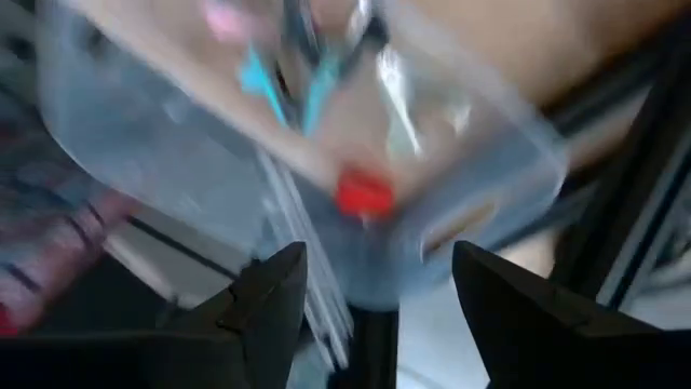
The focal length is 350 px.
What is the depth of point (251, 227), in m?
0.22
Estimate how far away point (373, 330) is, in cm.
22.3
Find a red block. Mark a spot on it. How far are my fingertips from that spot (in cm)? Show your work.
Where the fingertips would meet: at (387, 256), depth: about 10.9 cm
Red block: at (366, 195), depth: about 26.3 cm
Forward = object depth - fingertip depth = 26.3 - 10.9 = 15.4 cm
Right of the fingertips: about -0.1 cm
Down from the fingertips: about -2.0 cm
Total distance = sqrt(forward^2 + right^2 + down^2) = sqrt(15.4^2 + (-0.1)^2 + (-2.0)^2) = 15.5 cm
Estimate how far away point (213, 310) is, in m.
0.07
